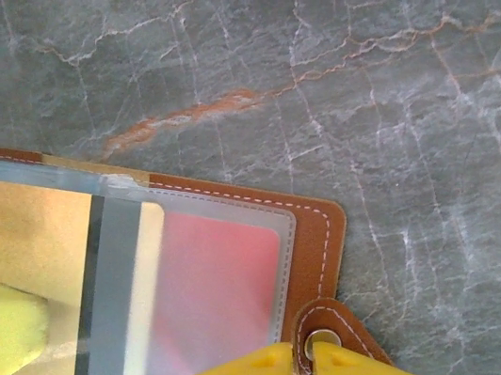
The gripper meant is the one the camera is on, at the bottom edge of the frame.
Operator: Determine the lateral and vertical displacement of the end effector required to align it with the pink card at pixel (218,282) in the gripper's frame.
A: 1 inch left, 0 inches up
B: 1 inch right, 0 inches up
Robot: A
Operator: Horizontal alignment with the yellowish card at pixel (41,240) requires moving which way, left or right?
A: left
B: right
Robot: A
Operator: Need depth of the yellowish card at pixel (41,240) from the camera.
A: 5 inches
B: 2 inches
Robot: A
